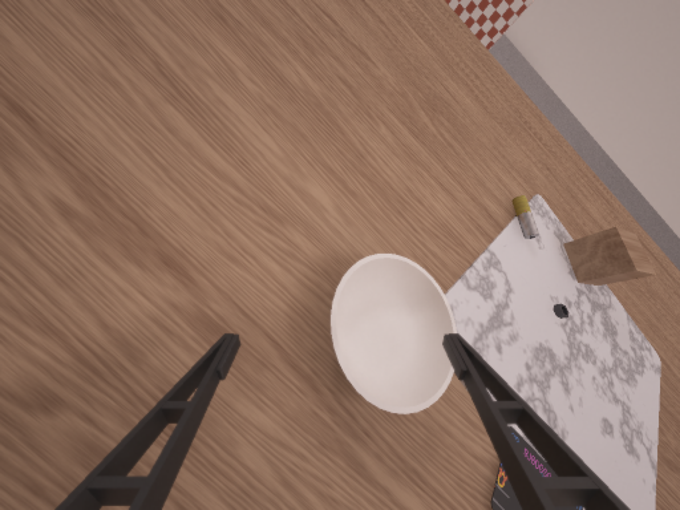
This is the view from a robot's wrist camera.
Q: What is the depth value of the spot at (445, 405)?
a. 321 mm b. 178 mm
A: b
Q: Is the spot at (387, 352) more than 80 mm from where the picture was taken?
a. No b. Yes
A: b
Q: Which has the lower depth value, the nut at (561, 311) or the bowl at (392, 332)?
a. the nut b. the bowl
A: b
